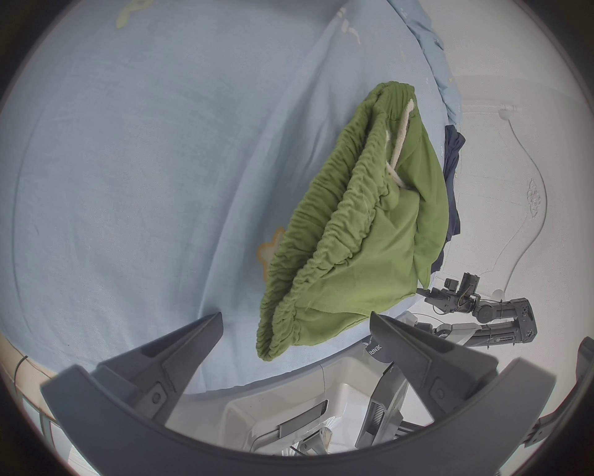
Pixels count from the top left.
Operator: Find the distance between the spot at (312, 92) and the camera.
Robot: 0.092 meters
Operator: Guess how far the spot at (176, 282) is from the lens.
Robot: 0.073 meters
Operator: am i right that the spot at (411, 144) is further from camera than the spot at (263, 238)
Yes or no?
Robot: Yes
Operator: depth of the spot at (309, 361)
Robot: 0.167 meters
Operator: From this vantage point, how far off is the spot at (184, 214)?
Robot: 0.070 meters
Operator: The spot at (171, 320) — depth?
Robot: 0.073 meters
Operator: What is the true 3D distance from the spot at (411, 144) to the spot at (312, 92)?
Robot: 0.107 meters
